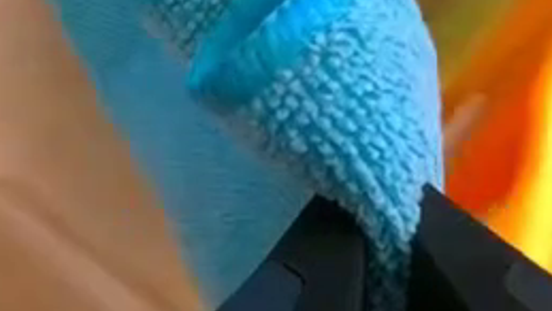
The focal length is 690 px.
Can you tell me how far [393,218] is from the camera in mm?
87

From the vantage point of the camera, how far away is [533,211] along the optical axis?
19.3cm

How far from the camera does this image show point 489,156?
0.197 metres

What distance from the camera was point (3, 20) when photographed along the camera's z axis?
21.7 centimetres

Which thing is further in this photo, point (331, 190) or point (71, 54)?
point (71, 54)

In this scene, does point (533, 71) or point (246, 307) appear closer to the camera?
point (246, 307)

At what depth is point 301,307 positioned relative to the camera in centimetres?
6.6

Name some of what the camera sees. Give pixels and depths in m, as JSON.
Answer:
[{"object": "light blue microfiber towel", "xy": [258, 18], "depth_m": 0.092}]

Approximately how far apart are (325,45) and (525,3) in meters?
0.132

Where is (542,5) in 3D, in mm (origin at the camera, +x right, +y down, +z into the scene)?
(78, -44, 196)

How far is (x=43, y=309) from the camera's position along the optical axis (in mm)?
236

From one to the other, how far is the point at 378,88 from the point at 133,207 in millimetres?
161

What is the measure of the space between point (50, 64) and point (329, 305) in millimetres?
181

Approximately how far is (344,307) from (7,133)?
18.4 centimetres

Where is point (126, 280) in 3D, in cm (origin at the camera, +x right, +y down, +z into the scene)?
(-5.0, 4.1, 24.1)

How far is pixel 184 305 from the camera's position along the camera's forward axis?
0.248 m

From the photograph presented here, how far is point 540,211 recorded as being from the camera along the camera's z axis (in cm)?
19.5

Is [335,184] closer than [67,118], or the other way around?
[335,184]
